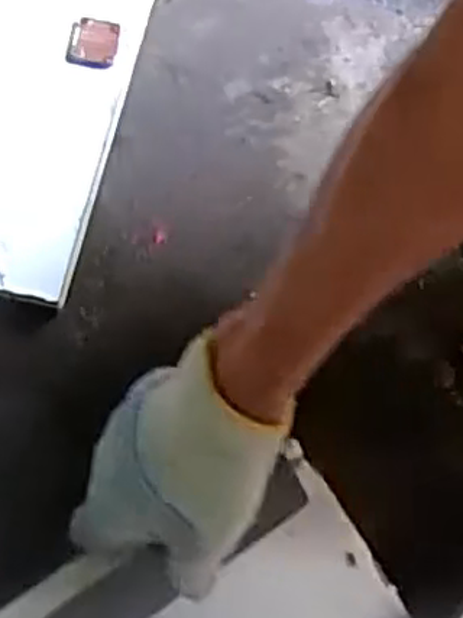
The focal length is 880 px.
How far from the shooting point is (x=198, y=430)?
46.9 cm

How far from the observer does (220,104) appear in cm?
65.1

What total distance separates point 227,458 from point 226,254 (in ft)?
0.68

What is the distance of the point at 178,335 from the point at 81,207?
11.2 cm

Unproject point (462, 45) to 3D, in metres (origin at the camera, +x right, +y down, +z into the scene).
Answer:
(0.091, -0.104, 0.342)

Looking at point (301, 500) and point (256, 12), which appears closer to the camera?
point (301, 500)

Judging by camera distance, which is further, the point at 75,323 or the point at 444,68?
the point at 75,323

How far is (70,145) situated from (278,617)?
0.34 metres

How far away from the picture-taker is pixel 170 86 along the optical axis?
645 millimetres

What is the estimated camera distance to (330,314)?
431mm

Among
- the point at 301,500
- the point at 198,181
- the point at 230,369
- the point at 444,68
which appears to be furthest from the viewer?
the point at 198,181

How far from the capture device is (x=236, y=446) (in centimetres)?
46.6

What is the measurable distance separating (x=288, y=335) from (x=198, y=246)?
21.9 cm

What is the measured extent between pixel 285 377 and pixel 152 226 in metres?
0.23

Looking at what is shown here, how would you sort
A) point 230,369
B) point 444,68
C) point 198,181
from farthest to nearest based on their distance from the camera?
point 198,181 → point 230,369 → point 444,68

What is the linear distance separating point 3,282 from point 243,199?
18.0 centimetres

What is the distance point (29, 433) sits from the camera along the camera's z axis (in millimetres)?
612

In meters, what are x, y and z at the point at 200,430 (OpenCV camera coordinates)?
(-0.016, 0.060, 0.469)

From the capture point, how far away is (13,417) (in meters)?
0.61

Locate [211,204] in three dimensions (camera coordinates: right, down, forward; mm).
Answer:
(-14, -76, 642)

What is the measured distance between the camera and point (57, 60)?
2.058 feet

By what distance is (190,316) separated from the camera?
634mm

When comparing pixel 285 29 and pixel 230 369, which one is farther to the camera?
pixel 285 29
